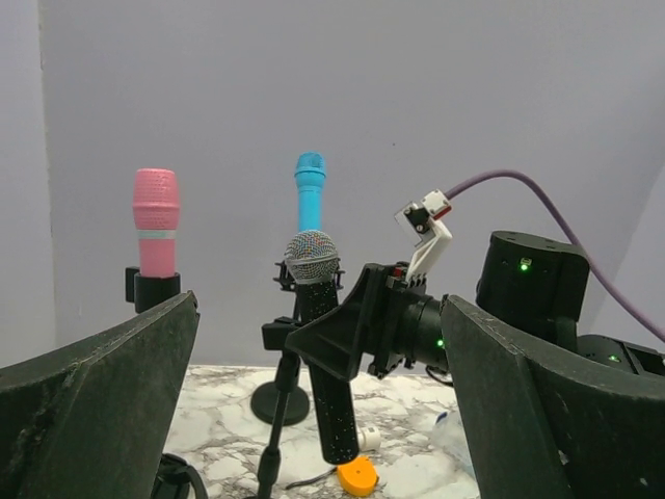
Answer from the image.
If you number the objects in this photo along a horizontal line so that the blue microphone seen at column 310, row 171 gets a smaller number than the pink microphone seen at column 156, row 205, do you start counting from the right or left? right
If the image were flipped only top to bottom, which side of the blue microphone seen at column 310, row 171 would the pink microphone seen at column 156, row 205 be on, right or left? left
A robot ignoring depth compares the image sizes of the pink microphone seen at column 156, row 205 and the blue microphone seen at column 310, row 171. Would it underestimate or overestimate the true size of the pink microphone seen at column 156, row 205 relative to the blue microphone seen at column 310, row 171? overestimate
